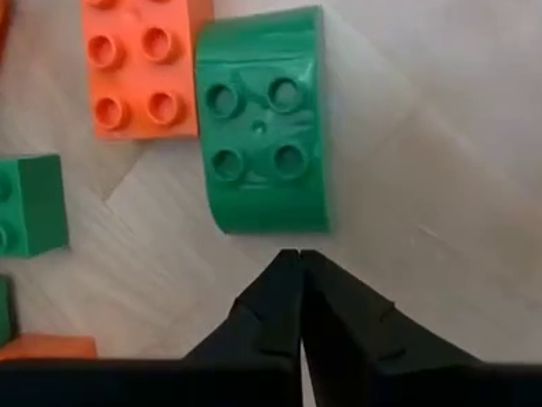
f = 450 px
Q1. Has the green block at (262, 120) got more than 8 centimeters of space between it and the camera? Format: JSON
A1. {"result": true}

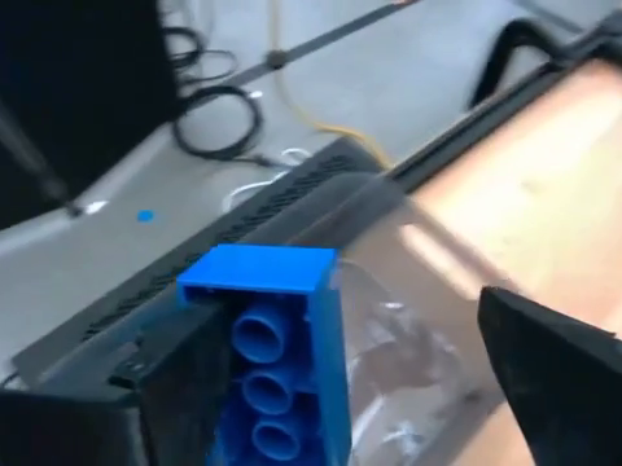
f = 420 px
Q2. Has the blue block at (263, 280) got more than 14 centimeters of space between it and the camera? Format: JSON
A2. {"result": false}

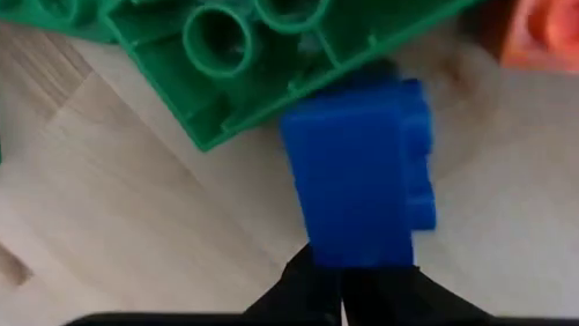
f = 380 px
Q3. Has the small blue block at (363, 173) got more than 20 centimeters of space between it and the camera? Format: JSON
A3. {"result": false}

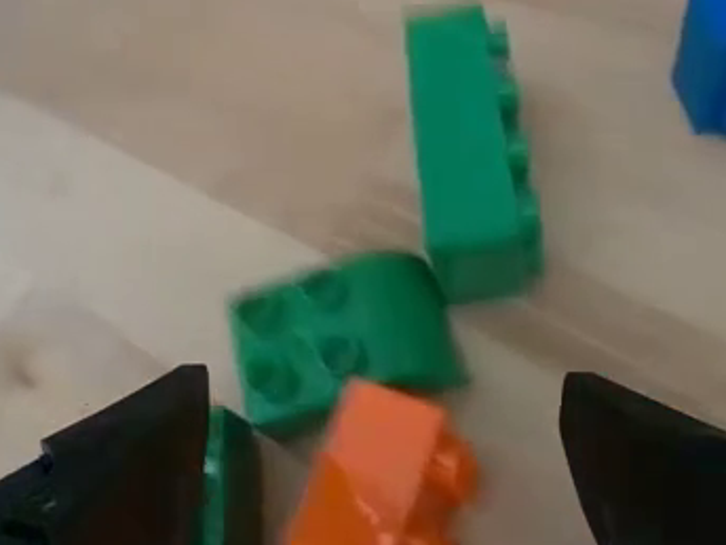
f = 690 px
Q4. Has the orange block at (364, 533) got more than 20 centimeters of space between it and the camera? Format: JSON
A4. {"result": false}

